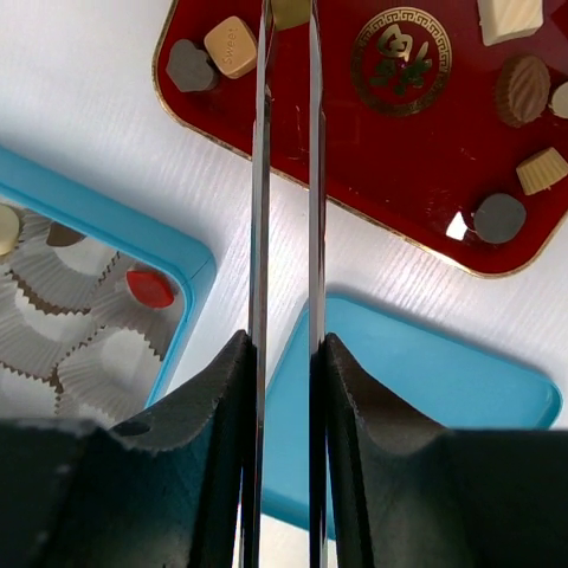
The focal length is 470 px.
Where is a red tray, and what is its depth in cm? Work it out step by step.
Location: (415, 156)
Edge pixels: (495, 46), (495, 275)
Size in the image = 275 - 46 = 229 px
Physical size: about 12.4 cm
Depth = focal length * physical size / size in the image = 470 * 12.4 / 229 = 25.4 cm
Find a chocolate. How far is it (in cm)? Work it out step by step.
Location: (523, 85)
Edge pixels: (523, 56), (523, 124)
Size in the image = 124 - 56 = 68 px
Physical size: about 3.4 cm
Depth = focal length * physical size / size in the image = 470 * 3.4 / 68 = 23.5 cm
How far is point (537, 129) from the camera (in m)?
0.26
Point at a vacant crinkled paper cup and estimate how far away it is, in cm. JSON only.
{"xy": [26, 337], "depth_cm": 31.3}
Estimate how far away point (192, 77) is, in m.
0.24
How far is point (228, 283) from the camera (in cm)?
30.1
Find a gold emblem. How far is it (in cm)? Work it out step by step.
Location: (400, 79)
Edge pixels: (352, 61), (451, 61)
Size in the image = 451 - 352 = 99 px
Physical size: about 5.3 cm
Depth = focal length * physical size / size in the image = 470 * 5.3 / 99 = 25.2 cm
